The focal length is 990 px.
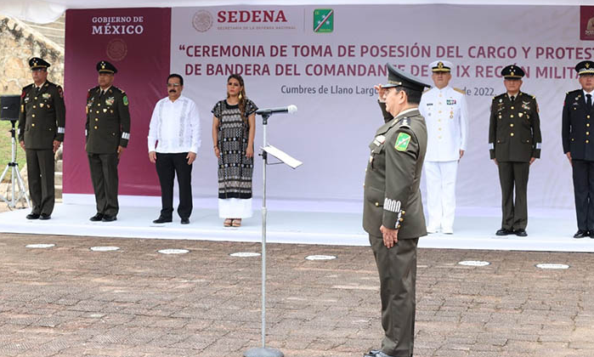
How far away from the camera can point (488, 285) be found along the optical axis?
23.6 feet

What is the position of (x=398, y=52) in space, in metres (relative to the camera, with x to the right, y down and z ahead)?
(1.18, -1.48, 11.60)

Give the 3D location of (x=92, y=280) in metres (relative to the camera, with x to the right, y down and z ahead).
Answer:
(-1.50, 0.75, 7.25)

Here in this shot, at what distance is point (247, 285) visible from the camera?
23.3 ft

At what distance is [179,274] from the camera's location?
299 inches

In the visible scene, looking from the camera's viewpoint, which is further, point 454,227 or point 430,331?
point 454,227

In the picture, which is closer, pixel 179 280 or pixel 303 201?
pixel 179 280

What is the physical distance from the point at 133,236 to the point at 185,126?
127 cm

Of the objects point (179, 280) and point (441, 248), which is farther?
point (441, 248)

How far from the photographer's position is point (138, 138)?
12.4 metres

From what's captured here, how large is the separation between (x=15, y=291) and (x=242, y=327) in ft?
6.29

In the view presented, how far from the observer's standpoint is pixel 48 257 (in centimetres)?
845

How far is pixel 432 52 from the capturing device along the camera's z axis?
1153 centimetres

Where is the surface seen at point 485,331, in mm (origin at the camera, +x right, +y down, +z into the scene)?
(1065, 861, 5593)

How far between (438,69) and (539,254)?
207cm

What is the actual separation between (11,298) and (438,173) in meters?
4.82

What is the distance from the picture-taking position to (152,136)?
411 inches

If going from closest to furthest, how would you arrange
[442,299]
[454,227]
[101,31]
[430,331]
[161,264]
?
[430,331], [442,299], [161,264], [454,227], [101,31]

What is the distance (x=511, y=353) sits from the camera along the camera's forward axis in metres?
5.05

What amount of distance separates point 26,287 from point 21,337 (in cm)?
165

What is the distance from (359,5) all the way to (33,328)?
23.4ft

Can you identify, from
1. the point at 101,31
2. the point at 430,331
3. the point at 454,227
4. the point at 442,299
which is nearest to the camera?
the point at 430,331

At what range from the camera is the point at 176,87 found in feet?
34.0
